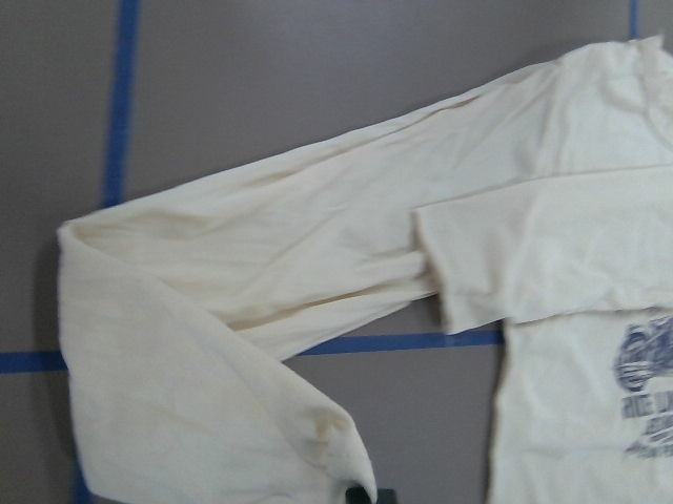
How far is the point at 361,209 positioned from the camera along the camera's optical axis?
315 mm

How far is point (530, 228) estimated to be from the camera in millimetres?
367

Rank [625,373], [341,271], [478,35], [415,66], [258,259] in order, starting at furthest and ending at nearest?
[625,373] > [478,35] > [415,66] > [341,271] > [258,259]

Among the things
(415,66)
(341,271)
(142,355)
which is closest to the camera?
(142,355)

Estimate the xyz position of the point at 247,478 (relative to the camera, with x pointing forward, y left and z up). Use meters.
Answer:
(0.237, 0.043, -0.108)

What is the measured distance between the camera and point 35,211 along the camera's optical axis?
0.242 metres

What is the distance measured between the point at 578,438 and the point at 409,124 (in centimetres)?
28.0

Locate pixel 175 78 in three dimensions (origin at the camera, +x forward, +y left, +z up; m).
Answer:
(0.271, 0.090, 0.098)

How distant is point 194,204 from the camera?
10.63 inches

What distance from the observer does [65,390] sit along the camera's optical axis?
24.5 cm

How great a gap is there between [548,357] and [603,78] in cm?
24.0

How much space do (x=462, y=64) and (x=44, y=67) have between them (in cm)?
26.6

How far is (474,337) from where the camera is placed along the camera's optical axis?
14.18 inches

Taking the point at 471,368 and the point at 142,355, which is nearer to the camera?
the point at 142,355

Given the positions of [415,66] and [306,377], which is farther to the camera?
[415,66]

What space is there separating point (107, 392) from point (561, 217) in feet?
1.096

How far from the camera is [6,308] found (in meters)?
0.237

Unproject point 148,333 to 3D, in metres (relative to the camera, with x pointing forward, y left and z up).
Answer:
(0.237, 0.091, -0.038)

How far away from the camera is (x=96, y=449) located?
0.770 ft

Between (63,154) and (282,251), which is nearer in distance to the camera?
(63,154)

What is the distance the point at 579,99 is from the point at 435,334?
234mm

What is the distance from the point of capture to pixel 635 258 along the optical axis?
413 millimetres

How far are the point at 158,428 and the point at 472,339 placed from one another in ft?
0.734
